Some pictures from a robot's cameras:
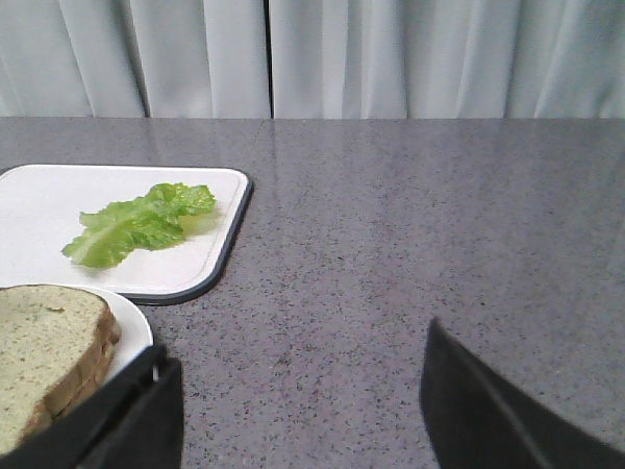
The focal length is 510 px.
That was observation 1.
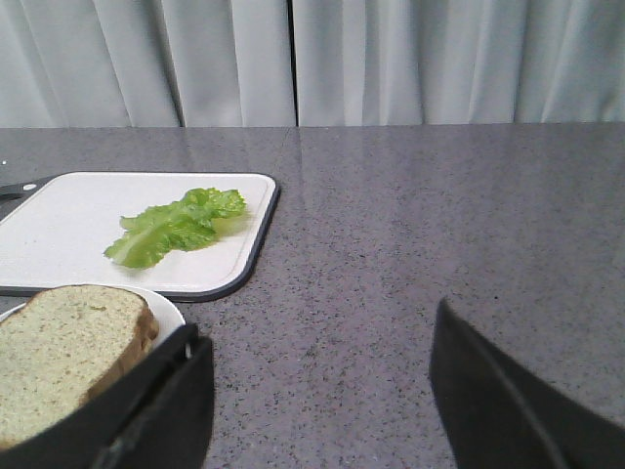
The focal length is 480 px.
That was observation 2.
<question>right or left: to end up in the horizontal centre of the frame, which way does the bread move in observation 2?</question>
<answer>right</answer>
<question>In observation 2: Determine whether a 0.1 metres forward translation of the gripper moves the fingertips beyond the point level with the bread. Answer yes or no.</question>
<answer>no</answer>
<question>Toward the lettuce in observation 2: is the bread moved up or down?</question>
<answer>up</answer>
